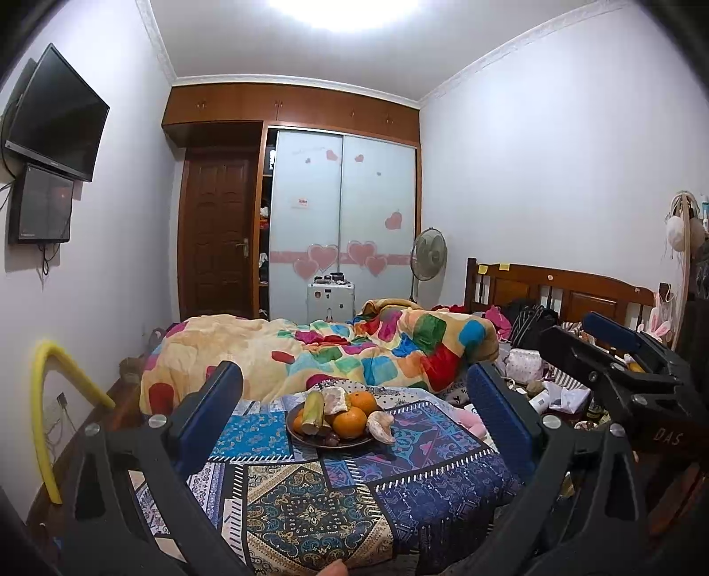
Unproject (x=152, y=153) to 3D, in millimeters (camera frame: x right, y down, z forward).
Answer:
(-1768, -1152, 1664)

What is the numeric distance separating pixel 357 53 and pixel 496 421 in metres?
2.51

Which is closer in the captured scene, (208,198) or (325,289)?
(325,289)

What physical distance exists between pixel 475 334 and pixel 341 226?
1.78m

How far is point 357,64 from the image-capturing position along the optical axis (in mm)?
1823

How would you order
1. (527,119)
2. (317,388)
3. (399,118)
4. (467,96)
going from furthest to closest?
(399,118), (467,96), (527,119), (317,388)

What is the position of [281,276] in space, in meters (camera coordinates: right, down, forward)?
(-0.639, -0.081, 2.303)

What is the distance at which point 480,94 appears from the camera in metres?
1.61

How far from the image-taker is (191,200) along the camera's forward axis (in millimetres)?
2453

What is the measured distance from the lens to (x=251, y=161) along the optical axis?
260.3cm

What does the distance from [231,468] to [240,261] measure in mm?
2629

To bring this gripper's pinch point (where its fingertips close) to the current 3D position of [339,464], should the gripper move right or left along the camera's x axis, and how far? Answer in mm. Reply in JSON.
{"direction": "left", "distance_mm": 26}

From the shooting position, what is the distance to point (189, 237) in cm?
250.0

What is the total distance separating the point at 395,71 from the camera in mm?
1888

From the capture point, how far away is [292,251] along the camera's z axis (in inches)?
91.02

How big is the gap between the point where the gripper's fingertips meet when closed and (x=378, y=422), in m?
0.37

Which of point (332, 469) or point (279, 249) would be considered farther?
point (279, 249)

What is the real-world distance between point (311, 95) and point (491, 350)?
256.2 cm

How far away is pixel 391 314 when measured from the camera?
1.25 metres

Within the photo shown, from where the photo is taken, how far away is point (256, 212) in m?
2.13

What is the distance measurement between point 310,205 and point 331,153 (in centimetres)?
53.6

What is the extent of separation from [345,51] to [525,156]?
162.6 cm

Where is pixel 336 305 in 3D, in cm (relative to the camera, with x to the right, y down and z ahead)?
(-14.4, 14.7, 206.5)

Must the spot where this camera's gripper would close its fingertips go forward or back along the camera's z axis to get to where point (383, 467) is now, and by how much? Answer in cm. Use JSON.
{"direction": "forward", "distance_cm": 23.4}

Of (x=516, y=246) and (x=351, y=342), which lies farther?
(x=516, y=246)

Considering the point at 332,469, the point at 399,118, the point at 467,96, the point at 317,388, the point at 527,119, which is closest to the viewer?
the point at 332,469

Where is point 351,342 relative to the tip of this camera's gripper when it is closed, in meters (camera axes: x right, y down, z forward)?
(-0.018, 0.231, 1.131)
